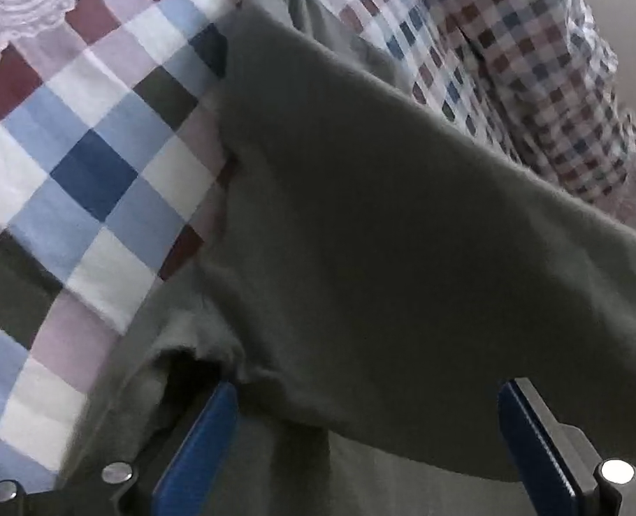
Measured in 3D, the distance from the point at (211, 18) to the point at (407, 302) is 166 millimeters.
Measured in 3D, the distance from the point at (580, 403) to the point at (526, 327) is 32 millimeters.
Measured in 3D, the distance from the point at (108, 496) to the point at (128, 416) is 45 millimeters.
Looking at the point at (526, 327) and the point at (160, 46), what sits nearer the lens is the point at (526, 327).
